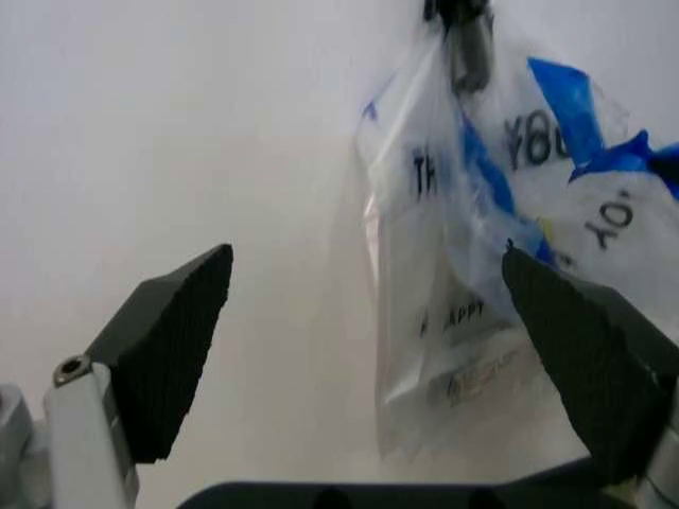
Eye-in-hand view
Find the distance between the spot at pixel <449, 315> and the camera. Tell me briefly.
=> The range from the camera to the spot at pixel <449, 315> is 17.5in.
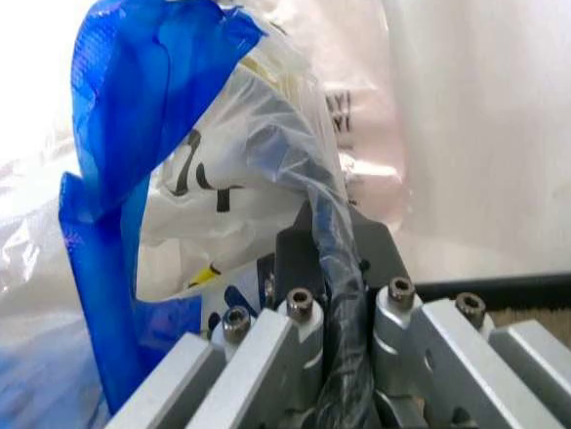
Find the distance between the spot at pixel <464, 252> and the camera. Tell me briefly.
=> The range from the camera to the spot at pixel <464, 252> is 17.6in.
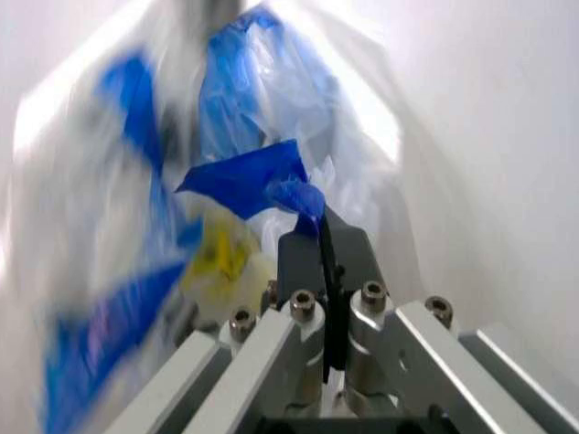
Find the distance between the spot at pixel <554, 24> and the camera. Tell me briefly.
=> The range from the camera to the spot at pixel <554, 24> is 8.1in.
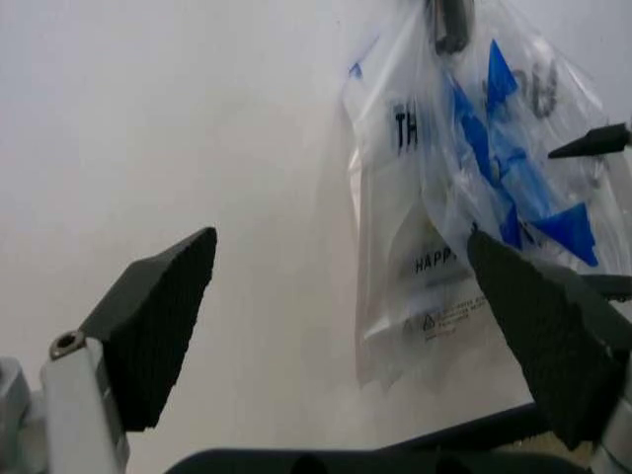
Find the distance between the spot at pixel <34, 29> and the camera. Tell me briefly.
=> The range from the camera to the spot at pixel <34, 29> is 14.4in.
